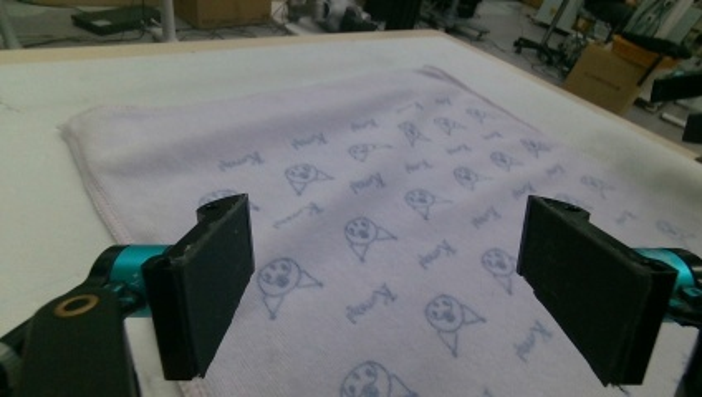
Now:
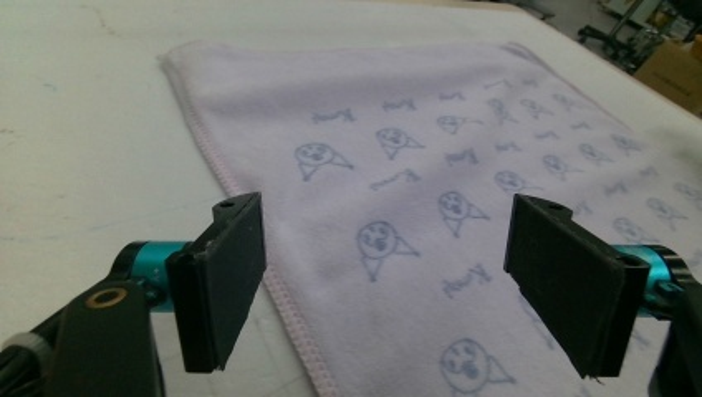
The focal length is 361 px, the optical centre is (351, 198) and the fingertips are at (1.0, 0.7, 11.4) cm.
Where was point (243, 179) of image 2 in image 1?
[141, 237]
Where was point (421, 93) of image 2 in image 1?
[332, 126]
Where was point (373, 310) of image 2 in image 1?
[271, 348]
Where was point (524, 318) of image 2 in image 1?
[428, 331]
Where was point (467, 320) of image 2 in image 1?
[370, 342]
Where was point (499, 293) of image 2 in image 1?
[404, 311]
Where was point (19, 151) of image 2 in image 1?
out of view
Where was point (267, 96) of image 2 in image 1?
[171, 151]
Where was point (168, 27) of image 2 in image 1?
[71, 95]
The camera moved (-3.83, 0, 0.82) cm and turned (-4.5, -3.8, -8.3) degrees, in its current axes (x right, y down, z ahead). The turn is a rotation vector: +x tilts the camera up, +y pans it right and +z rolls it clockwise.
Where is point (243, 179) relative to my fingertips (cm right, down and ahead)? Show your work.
Same point in image 1: (141, 237)
Lens distortion: small
With the camera's turn undone = (141, 237) rotated by (4.5, 3.8, 8.3) degrees = (171, 180)
Parallax in x = 171 - 243 = -72 px
Pixels from centre = 171 - 351 = -180 px
Depth = (focal length * move right - pixels from centre * move ahead) / parallax = (361 * (-3.83) - (-180) * 0.82) / (-72) = (-1382.63 - (-147.6)) / (-72) = -1235.03 / (-72) = 17.2 cm
Right of the camera = (x - centre x) * depth / focal length = (243 - 351) * 17.2 / 361 = -5.1 cm
Down from the camera = (y - centre y) * depth / focal length = (179 - 198) * 17.2 / 361 = -0.9 cm
Offset = (right, down, depth) - fingertips = (-5.1, -0.9, 17.2) - (1.0, 0.7, 11.4) = (-6.1, -1.6, 5.8) cm
Would closing now pinch that exact spot? no
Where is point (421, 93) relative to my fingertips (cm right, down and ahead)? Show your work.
Same point in image 1: (332, 126)
Lens distortion: small
With the camera's turn undone = (332, 126) rotated by (4.5, 3.8, 8.3) degrees = (369, 96)
Parallax in x = 369 - 421 = -52 px
Pixels from centre = 369 - 351 = 18 px
Depth = (focal length * move right - pixels from centre * move ahead) / parallax = (361 * (-3.83) - 18 * 0.82) / (-52) = (-1382.63 - 14.76) / (-52) = -1397.39 / (-52) = 26.9 cm
Right of the camera = (x - centre x) * depth / focal length = (421 - 351) * 26.9 / 361 = 5.2 cm
Down from the camera = (y - centre y) * depth / focal length = (93 - 198) * 26.9 / 361 = -7.8 cm
Offset = (right, down, depth) - fingertips = (5.2, -7.8, 26.9) - (1.0, 0.7, 11.4) = (4.2, -8.5, 15.5) cm
Would closing now pinch that exact spot? no
